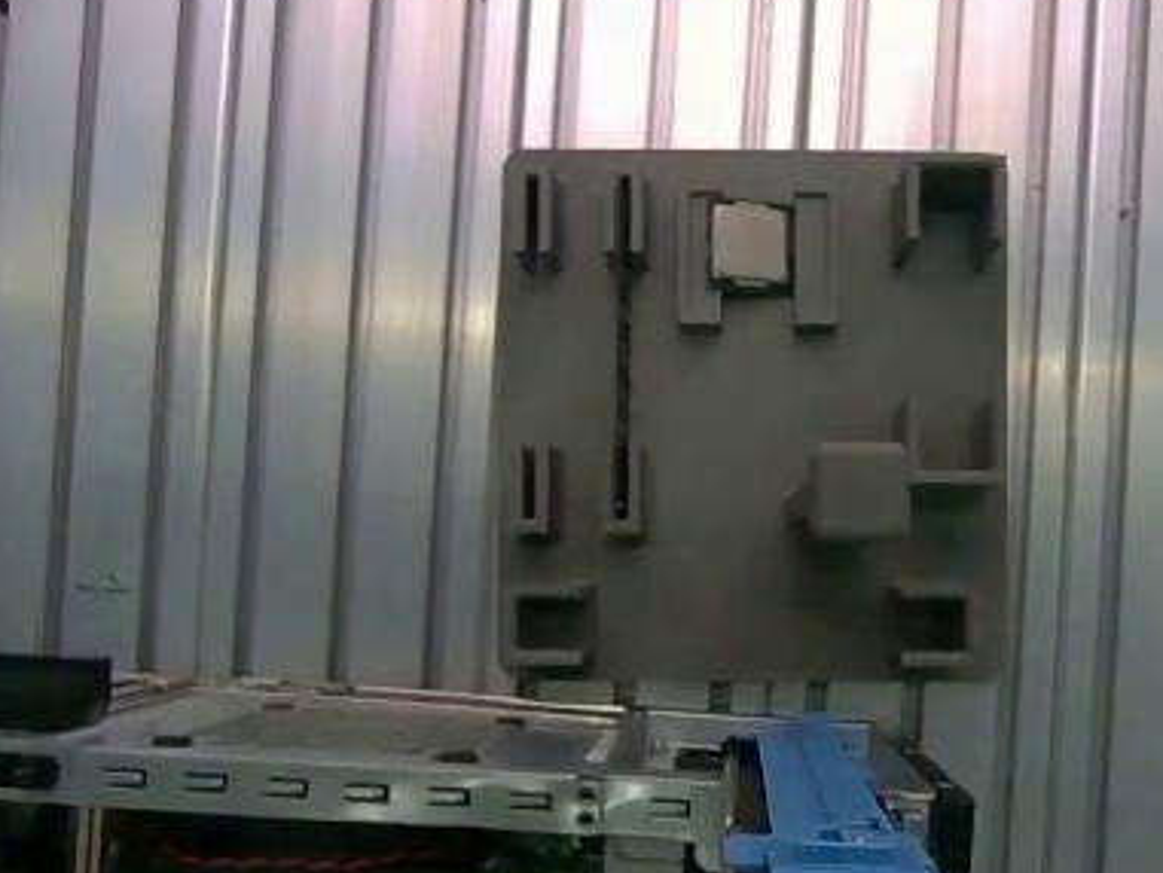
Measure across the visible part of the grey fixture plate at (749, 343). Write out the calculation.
True size ≈ 21.5 cm
Edges: (750, 154), (750, 679)
Size in the image = 679 - 154 = 525 px
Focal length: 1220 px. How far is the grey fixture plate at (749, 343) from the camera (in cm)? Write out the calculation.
Depth = focal length · true size / size in the image = 1220 · 21.5 / 525 = 50.0 cm
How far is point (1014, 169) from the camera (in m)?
0.505
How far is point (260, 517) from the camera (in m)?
0.504
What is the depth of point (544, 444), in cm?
49.4
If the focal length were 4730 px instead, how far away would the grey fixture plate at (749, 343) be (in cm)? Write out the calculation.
Depth = focal length · true size / size in the image = 4730 · 21.5 / 525 = 193.7 cm
